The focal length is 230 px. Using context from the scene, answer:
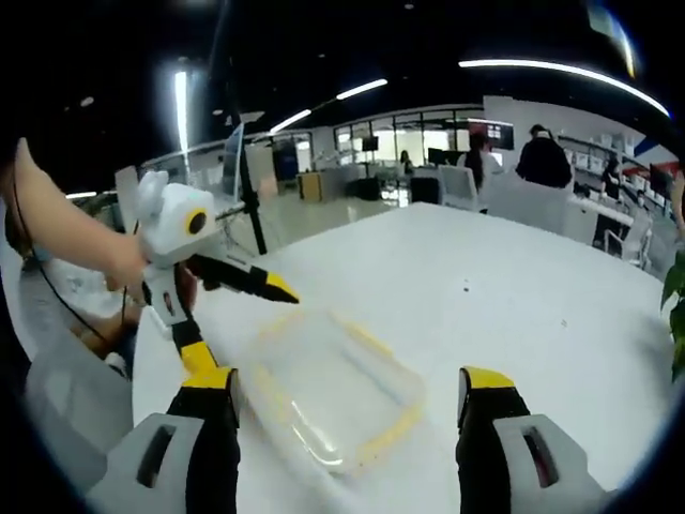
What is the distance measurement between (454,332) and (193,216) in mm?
354

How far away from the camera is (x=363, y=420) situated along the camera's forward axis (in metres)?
0.198

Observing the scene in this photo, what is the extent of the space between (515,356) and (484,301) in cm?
13.2

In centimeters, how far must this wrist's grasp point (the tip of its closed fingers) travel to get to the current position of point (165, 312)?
16.1

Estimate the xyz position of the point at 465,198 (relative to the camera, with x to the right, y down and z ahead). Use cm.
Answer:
(106.9, -58.9, 178.4)

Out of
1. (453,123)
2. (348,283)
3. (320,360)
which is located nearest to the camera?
(320,360)

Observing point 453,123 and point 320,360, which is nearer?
point 320,360

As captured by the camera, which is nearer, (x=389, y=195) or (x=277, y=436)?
(x=277, y=436)

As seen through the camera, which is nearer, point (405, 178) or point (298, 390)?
point (298, 390)

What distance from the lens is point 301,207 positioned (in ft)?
15.215

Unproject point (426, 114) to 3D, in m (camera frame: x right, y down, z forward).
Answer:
(1.896, -3.545, 4.265)

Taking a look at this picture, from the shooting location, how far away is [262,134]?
185.12 inches

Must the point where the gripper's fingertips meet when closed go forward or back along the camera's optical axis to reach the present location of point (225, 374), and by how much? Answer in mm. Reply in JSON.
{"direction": "back", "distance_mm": 43}

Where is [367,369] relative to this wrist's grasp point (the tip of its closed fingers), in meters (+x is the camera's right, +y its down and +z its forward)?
(0.015, 0.077, 0.133)

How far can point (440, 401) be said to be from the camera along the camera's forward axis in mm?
204

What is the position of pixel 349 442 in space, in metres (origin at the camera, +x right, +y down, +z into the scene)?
(0.003, 0.178, 0.175)

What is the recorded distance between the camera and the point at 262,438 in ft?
0.583

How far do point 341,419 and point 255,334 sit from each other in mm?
201

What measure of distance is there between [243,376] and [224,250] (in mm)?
169

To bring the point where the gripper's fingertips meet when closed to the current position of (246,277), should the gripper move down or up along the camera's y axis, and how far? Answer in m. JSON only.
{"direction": "up", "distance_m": 0.039}

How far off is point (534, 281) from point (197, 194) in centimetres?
59.4

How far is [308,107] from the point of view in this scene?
448.7cm

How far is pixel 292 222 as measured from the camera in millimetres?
3748

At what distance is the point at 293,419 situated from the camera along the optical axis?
203 millimetres

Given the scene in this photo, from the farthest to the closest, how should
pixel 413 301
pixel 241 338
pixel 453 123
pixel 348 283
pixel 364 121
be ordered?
pixel 364 121 → pixel 453 123 → pixel 348 283 → pixel 413 301 → pixel 241 338

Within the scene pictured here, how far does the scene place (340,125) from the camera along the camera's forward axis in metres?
5.297

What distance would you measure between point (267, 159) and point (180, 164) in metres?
2.206
